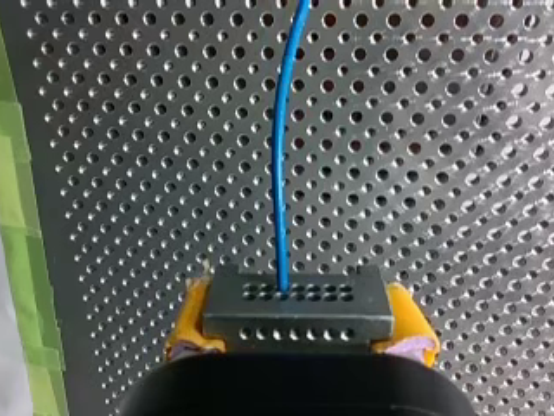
How far does the camera sit from the point at x=38, y=25? Write numbers in words. Thirty-seven centimetres
From the camera, how far is the point at x=0, y=68? Write numbers in words. Thirty-nine centimetres
From this vantage point, how far off is the point at x=347, y=68? Write numbers in words. Thirty-four centimetres
